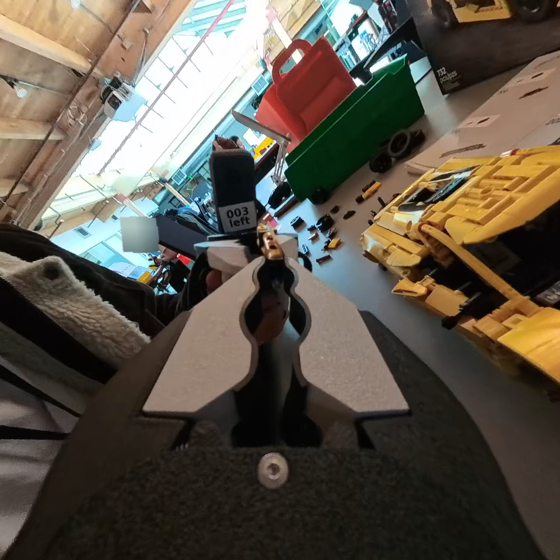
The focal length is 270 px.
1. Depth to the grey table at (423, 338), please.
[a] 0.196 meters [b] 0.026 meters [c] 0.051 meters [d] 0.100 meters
a
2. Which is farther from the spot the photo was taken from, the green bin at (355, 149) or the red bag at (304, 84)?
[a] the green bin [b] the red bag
b
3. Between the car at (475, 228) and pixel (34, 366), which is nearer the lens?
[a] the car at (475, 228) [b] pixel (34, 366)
a
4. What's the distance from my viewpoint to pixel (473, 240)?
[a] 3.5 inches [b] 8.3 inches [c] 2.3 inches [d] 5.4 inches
d
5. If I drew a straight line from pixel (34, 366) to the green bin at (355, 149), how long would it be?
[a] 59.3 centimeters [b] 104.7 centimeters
a
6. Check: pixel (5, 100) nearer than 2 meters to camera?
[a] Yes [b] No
b
